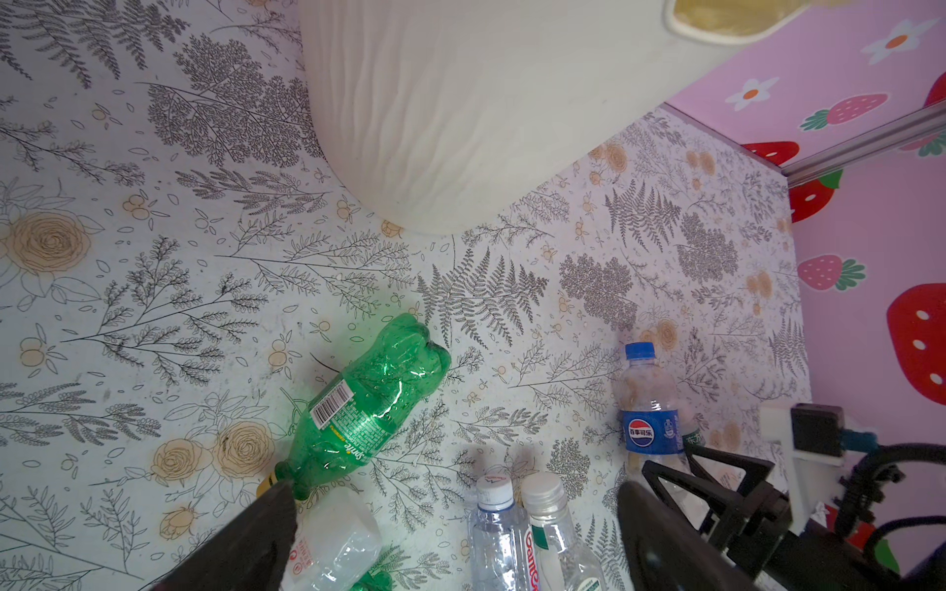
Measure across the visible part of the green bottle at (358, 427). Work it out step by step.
Actual size ≈ 5.8 cm
Edge pixels: (321, 391), (380, 449)
Size in pixels = √((380 − 321)² + (449 − 391)²) = 83 px
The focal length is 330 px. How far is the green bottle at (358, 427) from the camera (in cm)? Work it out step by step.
Depth = focal length × actual size ÷ size in pixels = 330 × 5.8 ÷ 83 = 23.1 cm
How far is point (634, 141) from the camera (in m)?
0.484
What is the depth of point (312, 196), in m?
0.294
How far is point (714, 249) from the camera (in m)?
0.528
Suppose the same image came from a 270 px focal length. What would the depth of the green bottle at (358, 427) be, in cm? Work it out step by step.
Depth = focal length × actual size ÷ size in pixels = 270 × 5.8 ÷ 83 = 18.9 cm
